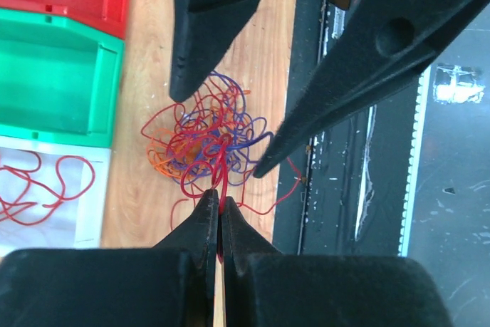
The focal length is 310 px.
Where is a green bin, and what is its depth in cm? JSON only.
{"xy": [19, 69], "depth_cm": 36.9}
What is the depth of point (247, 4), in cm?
13.6
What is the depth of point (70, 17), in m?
0.293
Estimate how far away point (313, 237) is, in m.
0.380
